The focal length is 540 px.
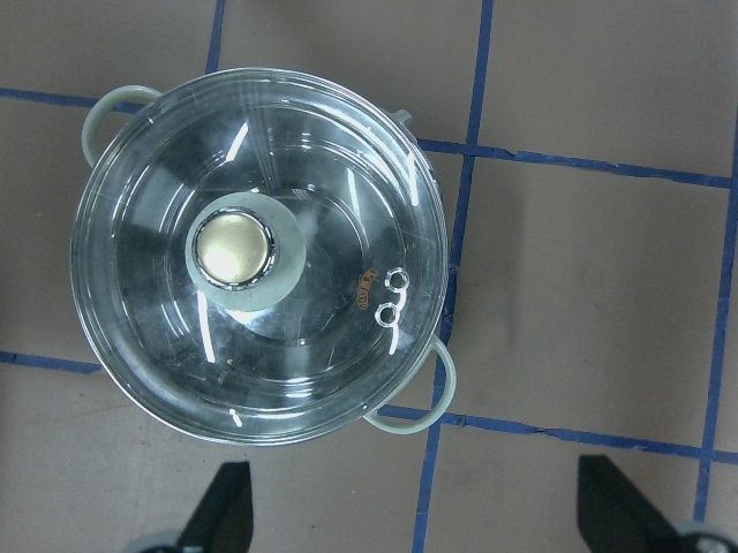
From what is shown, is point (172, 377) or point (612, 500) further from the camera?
point (172, 377)

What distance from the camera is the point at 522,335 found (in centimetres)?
46.7

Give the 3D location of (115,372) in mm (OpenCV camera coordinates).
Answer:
(-162, 60, 340)

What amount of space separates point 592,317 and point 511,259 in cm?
8.6

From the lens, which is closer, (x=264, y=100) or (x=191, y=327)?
(x=264, y=100)

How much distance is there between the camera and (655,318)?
18.27 inches

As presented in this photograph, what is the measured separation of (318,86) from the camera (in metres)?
0.346

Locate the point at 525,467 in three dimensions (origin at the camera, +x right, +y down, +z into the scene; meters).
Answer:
(0.134, 0.163, 0.462)

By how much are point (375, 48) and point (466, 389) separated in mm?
313

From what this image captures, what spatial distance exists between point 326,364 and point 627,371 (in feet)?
0.870

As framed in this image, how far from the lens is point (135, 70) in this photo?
19.02 inches

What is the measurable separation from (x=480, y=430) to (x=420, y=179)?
237 millimetres

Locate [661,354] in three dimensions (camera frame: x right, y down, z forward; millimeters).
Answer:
(252, 66, 463)

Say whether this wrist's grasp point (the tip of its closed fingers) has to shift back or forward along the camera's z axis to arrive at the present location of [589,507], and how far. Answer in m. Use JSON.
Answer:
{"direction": "back", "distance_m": 0.023}

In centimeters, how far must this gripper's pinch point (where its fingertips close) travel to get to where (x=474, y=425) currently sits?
32.0

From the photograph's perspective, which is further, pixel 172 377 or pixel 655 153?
pixel 655 153

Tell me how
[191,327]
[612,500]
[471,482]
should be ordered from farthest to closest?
[471,482], [191,327], [612,500]

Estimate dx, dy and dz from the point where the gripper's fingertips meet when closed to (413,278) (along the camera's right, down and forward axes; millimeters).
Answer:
(16, -58, 197)

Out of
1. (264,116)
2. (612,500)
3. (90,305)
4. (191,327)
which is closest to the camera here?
(612,500)

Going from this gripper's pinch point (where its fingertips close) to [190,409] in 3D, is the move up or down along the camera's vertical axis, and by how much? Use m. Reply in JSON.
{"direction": "down", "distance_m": 0.026}

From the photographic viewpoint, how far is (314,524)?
1.528 ft

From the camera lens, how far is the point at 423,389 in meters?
0.468

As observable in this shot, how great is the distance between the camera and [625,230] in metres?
0.467

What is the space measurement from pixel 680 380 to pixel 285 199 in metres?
0.371

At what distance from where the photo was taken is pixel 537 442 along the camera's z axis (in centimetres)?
46.3

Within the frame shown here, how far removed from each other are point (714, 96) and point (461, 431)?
1.212 ft

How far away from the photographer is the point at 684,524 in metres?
0.457
